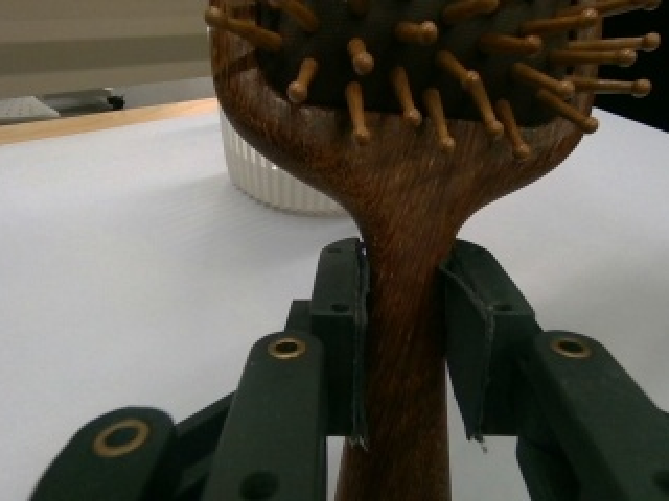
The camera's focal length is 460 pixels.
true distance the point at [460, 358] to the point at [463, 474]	108 millimetres
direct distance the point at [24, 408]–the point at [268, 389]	167 millimetres
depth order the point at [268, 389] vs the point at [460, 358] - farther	the point at [460, 358]
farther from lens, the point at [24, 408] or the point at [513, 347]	the point at [24, 408]
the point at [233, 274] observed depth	250 millimetres
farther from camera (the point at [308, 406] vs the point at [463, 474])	the point at [463, 474]
